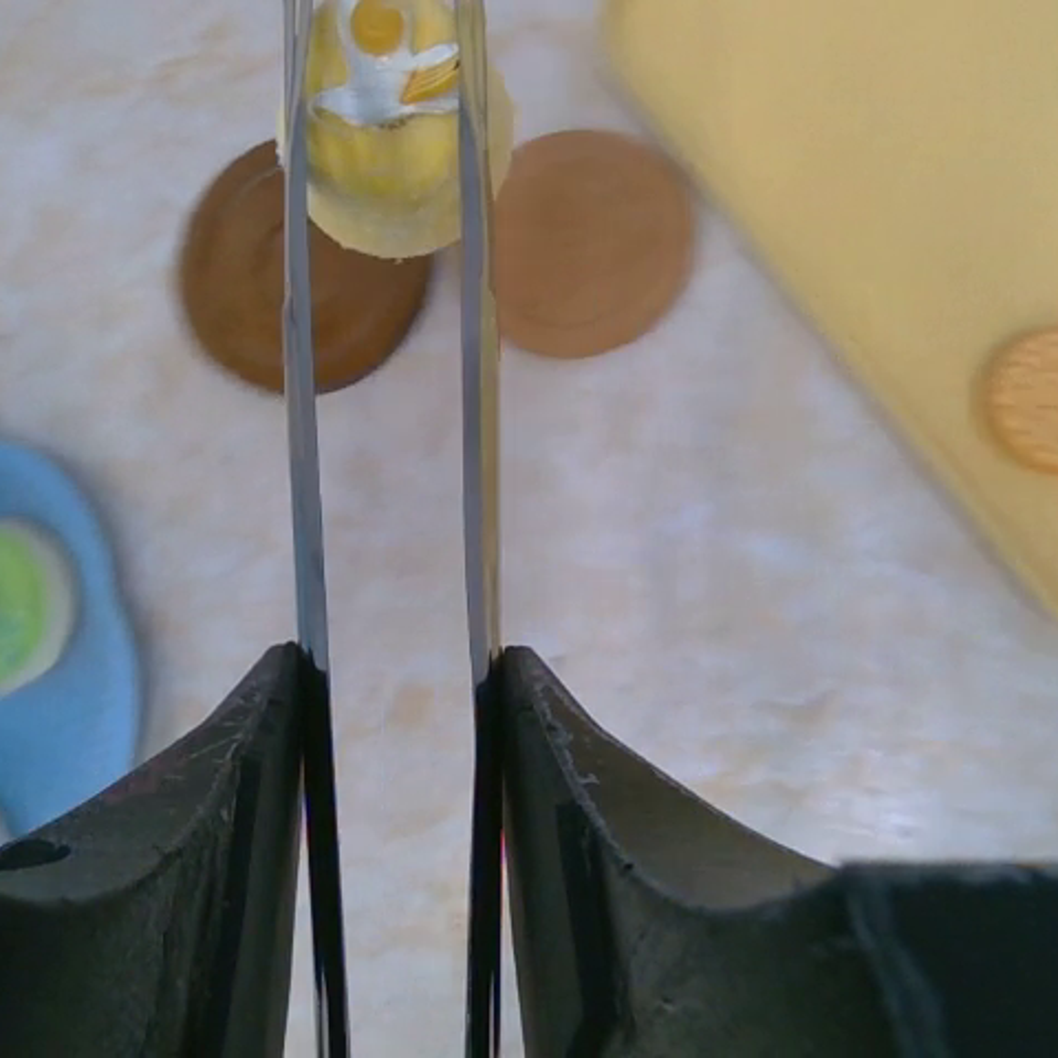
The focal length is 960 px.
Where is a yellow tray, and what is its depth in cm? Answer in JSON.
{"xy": [918, 137], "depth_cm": 33.8}
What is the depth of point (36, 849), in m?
0.074
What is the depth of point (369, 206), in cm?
15.9
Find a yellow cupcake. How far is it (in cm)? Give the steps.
Position in the image: (384, 56)
Opposite edges: (308, 129), (457, 127)
Apparent size = √((457 - 308)² + (129 - 127)²) = 149 px
Real size ≈ 2.4 cm
Depth = focal length · real size / apparent size = 960 · 2.4 / 149 = 15.5 cm
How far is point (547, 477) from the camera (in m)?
0.358
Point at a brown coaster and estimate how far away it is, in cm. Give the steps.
Position in the image: (594, 252)
Opposite edges: (594, 131), (594, 353)
Apparent size = 353 - 131 = 222 px
Real size ≈ 8.8 cm
Depth = focal length · real size / apparent size = 960 · 8.8 / 222 = 38.1 cm
